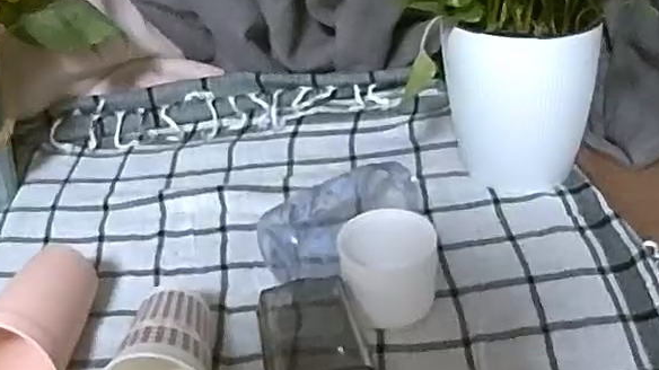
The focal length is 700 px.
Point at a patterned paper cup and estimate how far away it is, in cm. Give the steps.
Location: (164, 364)
Edge pixels: (108, 363), (211, 367)
Size in pixels = √((211 − 108)² + (367 − 363)²) = 103 px
Real size ≈ 6.3 cm
Depth = focal length × real size ÷ size in pixels = 700 × 6.3 ÷ 103 = 42.8 cm
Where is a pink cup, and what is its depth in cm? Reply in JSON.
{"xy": [26, 322], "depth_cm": 43.4}
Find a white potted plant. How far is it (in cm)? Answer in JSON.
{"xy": [517, 111], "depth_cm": 55.7}
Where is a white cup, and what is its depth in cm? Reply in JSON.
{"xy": [387, 265], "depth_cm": 45.7}
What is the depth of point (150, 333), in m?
0.42
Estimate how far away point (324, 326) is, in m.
0.50
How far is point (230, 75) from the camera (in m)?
0.76
